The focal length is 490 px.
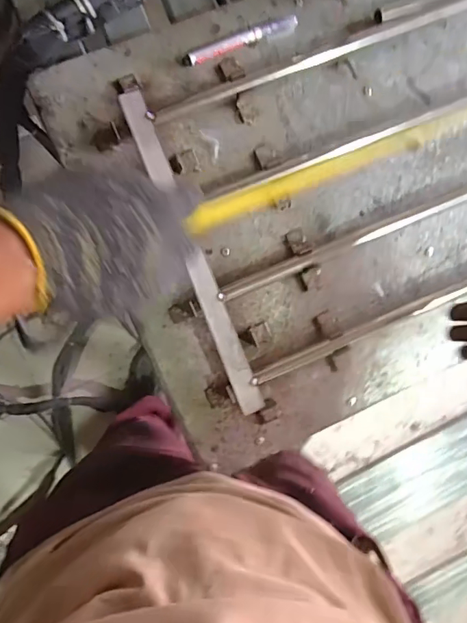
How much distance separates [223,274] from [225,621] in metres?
0.346

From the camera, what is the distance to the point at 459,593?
157.9 cm

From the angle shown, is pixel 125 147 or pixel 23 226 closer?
pixel 23 226

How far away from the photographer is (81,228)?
27.8 cm

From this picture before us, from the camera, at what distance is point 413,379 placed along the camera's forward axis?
1.937 feet

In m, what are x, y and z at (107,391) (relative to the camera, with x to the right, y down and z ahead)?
(-0.345, 0.219, 1.348)

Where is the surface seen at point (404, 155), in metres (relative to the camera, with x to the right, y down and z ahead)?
(0.197, -0.180, 0.567)

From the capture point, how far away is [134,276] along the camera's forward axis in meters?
0.295

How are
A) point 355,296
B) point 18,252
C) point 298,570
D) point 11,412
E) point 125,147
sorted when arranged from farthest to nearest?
point 11,412 → point 355,296 → point 125,147 → point 298,570 → point 18,252

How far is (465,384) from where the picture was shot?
152.8 cm

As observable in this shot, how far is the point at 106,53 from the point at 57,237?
1.092ft

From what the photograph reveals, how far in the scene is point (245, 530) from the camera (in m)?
0.376

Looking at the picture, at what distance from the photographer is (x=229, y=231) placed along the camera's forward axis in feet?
1.782

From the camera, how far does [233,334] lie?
526 mm

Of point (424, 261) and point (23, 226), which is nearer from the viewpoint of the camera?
point (23, 226)

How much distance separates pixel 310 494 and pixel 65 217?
56.0 centimetres

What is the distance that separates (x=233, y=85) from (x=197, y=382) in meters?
0.325

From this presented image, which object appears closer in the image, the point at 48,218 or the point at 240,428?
the point at 48,218

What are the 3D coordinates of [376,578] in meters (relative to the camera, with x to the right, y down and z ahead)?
(0.120, 0.225, 0.413)

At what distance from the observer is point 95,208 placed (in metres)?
0.288

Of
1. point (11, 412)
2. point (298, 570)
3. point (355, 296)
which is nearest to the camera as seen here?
point (298, 570)

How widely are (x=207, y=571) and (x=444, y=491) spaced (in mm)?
1508

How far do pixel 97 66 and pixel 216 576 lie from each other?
1.600 feet
